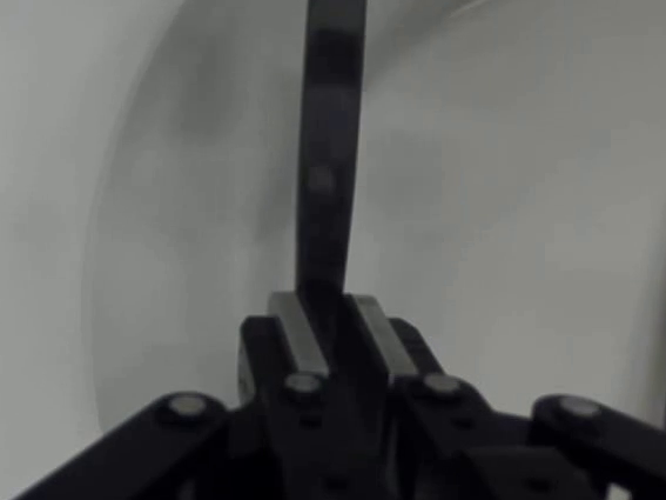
Verify: the surface at 31,466 has smaller depth from the camera than the knife at 331,110. Yes or no?
Answer: No.
Calculate the distance from the knife at 331,110 to the surface at 597,265.
Answer: About 8 centimeters.
How far is the surface at 103,140 from the surface at 560,184?
Answer: About 11 centimeters.
Depth estimate for the surface at 331,233, please.
Answer: About 18 centimeters.
